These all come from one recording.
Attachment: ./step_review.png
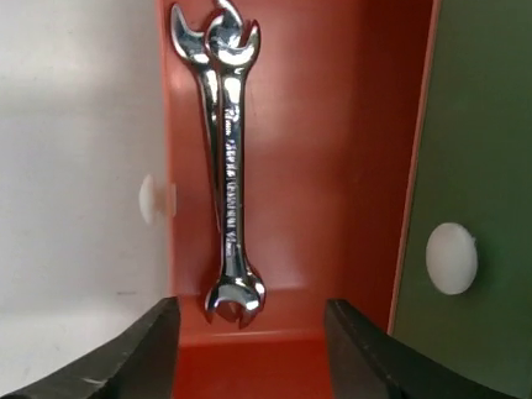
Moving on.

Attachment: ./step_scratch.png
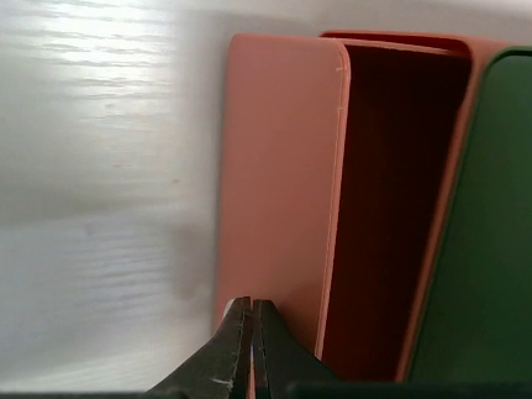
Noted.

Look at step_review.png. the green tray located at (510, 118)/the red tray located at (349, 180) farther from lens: the red tray
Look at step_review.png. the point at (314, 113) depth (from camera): 242 mm
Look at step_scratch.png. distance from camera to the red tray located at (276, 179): 140 mm
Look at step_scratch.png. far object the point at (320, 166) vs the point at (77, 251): the point at (77, 251)
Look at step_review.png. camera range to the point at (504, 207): 131 mm
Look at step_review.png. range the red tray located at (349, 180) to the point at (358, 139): 22 mm
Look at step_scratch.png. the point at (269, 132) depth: 141 mm
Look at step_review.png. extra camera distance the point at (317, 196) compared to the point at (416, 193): 80 mm
